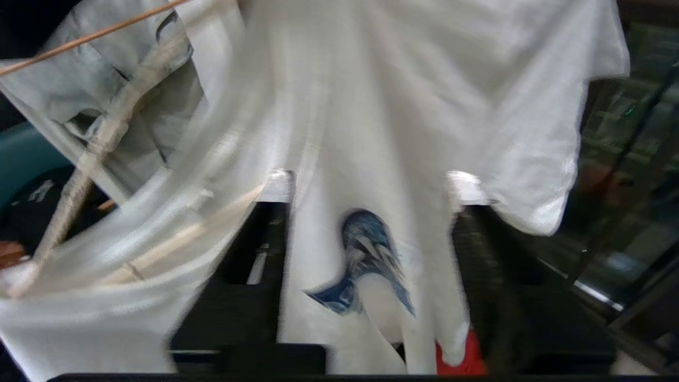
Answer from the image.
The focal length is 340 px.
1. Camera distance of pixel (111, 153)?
33.2 in
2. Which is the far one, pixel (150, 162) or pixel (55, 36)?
pixel (150, 162)
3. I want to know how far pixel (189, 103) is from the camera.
33.7 in
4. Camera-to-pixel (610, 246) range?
29.6 in
